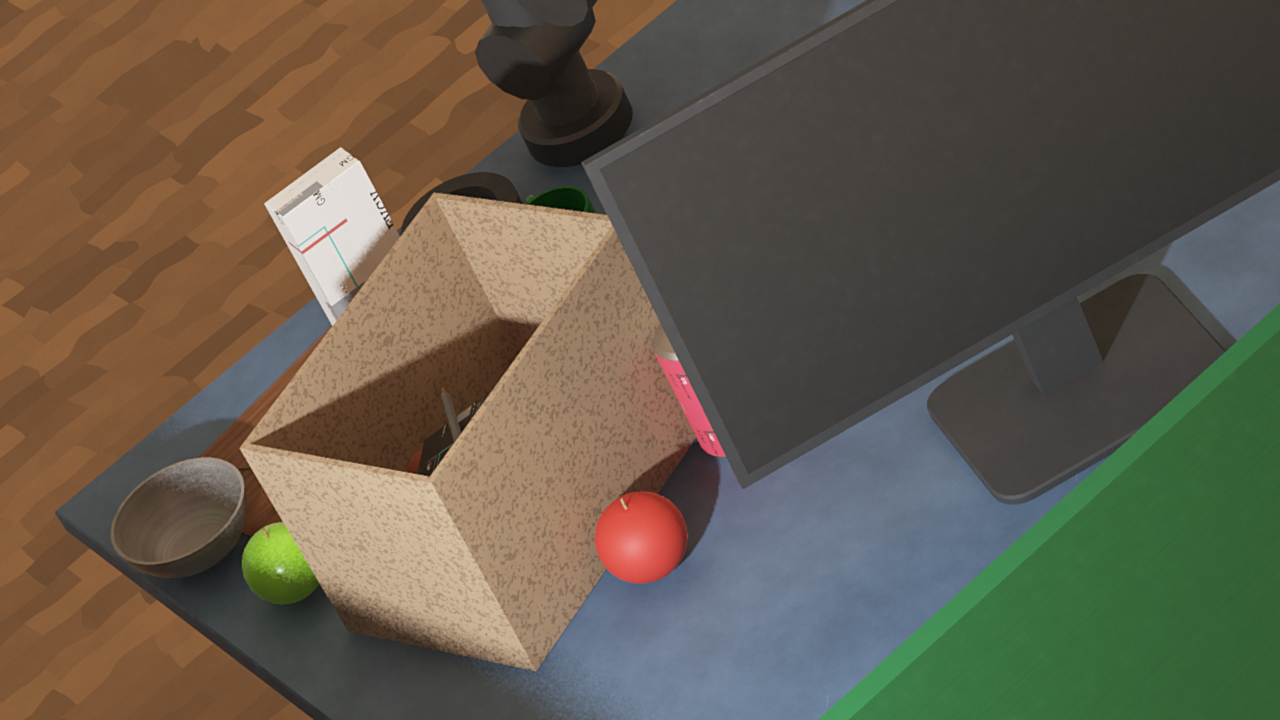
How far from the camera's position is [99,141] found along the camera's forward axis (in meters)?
5.81

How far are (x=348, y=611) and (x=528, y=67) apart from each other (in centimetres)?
58.0

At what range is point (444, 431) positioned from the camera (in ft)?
11.42

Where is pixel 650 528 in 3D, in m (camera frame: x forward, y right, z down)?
(3.416, 0.008, 0.135)

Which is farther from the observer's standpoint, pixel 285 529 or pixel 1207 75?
pixel 285 529

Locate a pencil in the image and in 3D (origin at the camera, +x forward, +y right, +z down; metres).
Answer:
(450,415), at (3.473, -0.154, 0.045)

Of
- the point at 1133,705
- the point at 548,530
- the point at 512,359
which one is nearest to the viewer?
the point at 1133,705

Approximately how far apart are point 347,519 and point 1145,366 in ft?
2.13

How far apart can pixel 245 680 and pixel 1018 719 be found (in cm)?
194.7

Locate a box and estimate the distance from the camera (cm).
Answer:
(334, 229), 376.1 cm

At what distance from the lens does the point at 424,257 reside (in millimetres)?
3559

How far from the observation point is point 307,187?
3.75 m

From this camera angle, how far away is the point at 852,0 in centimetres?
393.5

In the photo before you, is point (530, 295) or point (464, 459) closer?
point (464, 459)

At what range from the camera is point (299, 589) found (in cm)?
356.8

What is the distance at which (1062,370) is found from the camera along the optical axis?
135.03 inches

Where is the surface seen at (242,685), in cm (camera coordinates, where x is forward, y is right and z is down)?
(488.8, -45.5, 37.2)

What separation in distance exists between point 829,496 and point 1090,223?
1.033 ft

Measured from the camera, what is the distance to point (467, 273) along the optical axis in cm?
360.7
